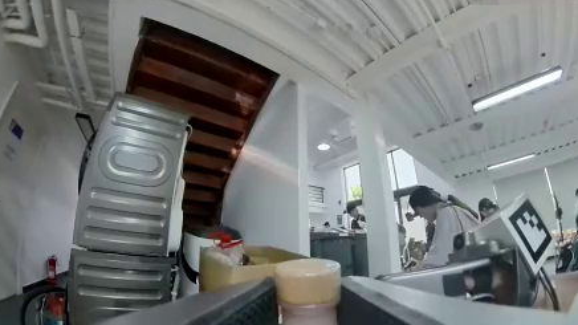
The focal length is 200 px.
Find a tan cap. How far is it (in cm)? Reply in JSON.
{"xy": [304, 283], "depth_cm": 9.4}
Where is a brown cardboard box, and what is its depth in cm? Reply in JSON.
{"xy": [216, 275], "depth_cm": 88.2}
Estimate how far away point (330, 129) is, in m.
2.741
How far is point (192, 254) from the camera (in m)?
1.463
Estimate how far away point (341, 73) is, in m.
1.856
